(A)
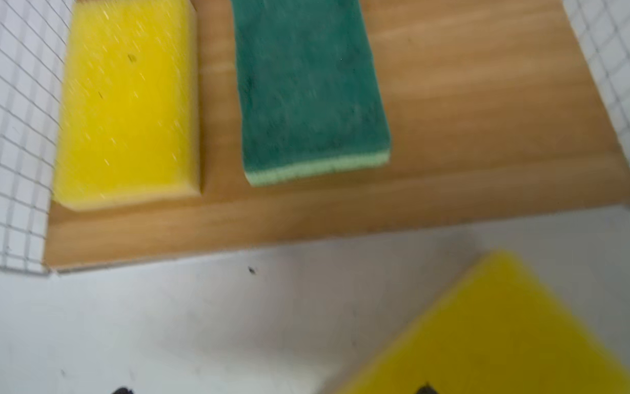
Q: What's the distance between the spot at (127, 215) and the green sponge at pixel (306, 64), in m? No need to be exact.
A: 0.12
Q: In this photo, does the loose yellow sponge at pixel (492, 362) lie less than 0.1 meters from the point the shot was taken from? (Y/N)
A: N
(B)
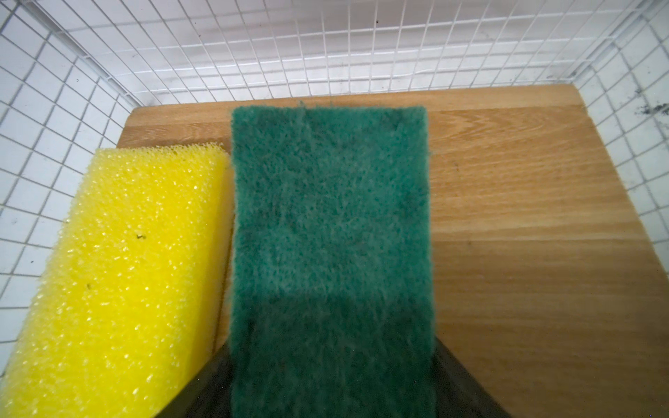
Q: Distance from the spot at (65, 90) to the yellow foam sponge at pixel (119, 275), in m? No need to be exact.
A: 0.10
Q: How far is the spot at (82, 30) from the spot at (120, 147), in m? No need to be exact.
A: 0.06
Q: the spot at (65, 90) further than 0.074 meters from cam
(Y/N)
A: Y
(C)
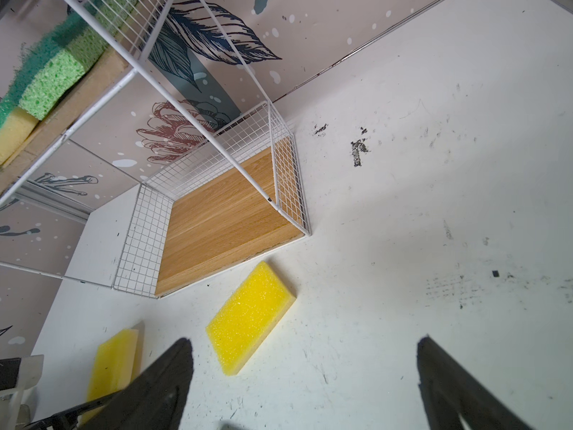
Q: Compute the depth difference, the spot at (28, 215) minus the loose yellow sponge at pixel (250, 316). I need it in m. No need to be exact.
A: 0.43
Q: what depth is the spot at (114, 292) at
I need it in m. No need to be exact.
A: 0.53
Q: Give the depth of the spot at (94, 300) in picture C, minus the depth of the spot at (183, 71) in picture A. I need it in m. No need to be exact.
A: 0.39
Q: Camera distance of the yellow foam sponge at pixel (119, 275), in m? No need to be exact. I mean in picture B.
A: 0.10
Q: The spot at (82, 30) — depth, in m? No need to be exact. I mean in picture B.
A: 0.12
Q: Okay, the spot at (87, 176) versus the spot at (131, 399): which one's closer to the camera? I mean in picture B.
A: spot at (131, 399)
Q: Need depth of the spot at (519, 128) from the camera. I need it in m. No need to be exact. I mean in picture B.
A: 0.13
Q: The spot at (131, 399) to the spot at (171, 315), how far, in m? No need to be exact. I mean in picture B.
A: 0.03
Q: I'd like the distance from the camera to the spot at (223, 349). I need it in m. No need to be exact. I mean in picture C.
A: 0.31
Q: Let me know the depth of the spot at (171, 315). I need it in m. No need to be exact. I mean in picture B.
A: 0.09
